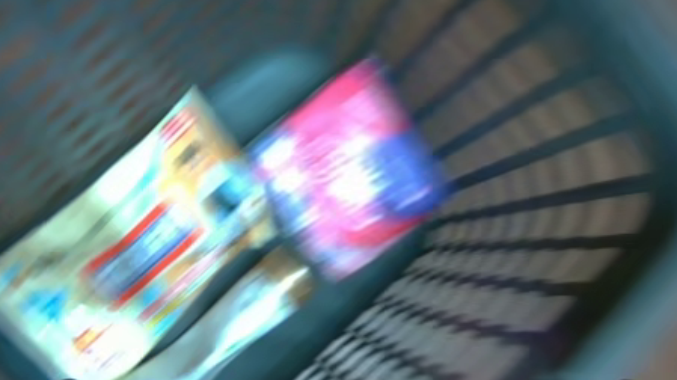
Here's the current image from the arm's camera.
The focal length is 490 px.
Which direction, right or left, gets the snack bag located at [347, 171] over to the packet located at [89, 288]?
left
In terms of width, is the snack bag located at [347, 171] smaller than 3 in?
no
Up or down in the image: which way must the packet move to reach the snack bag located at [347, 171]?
up
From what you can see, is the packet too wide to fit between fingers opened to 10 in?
no
